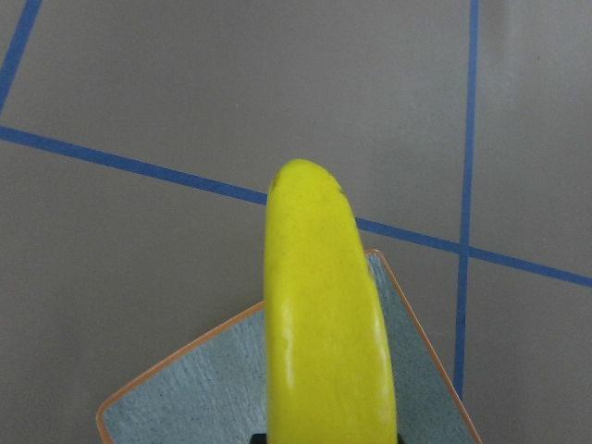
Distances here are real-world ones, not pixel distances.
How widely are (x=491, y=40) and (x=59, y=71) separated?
17.11 inches

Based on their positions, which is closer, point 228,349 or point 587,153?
point 228,349

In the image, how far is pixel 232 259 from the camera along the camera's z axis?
34.2cm

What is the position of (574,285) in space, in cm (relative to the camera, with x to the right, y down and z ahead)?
(28.7, 6.4, 44.1)

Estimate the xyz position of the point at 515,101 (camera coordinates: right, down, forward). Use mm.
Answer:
(240, -134, 468)

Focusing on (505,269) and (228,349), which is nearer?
(228,349)

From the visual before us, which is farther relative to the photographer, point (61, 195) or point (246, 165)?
point (246, 165)

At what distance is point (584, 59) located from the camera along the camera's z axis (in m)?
0.517

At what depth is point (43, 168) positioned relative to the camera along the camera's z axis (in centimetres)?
31.4

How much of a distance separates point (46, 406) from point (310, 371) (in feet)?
0.790

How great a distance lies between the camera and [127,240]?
322 millimetres

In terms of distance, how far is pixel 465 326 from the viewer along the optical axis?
0.393 metres

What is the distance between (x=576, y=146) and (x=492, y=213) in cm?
15.2

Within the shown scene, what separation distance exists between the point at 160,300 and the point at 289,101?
203mm

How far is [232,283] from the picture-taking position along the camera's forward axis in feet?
1.110

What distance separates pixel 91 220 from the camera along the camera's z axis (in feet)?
1.040

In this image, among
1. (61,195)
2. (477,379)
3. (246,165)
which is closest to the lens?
(61,195)

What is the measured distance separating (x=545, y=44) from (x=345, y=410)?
1.756 ft

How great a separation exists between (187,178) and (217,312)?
0.355ft

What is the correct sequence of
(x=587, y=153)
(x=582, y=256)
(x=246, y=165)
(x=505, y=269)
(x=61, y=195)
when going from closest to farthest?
(x=61, y=195) < (x=246, y=165) < (x=505, y=269) < (x=582, y=256) < (x=587, y=153)

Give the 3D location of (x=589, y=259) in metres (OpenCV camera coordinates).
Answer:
(0.312, 0.038, 0.454)

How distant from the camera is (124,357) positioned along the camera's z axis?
12.03 inches

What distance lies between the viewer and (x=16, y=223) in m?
0.303
